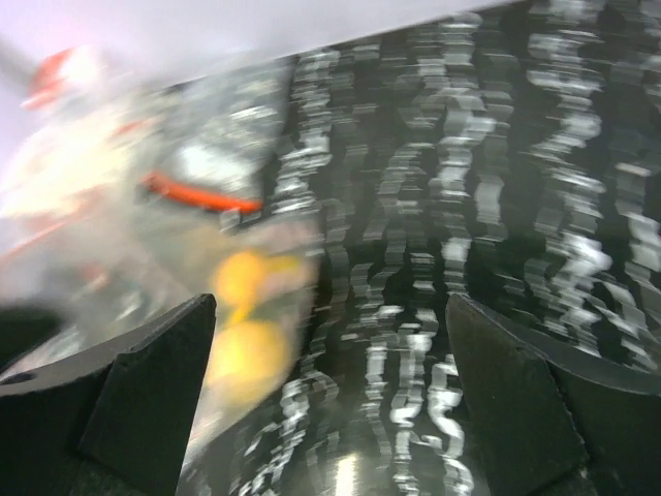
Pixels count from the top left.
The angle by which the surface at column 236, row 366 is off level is 46 deg.
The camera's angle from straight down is 30 deg.
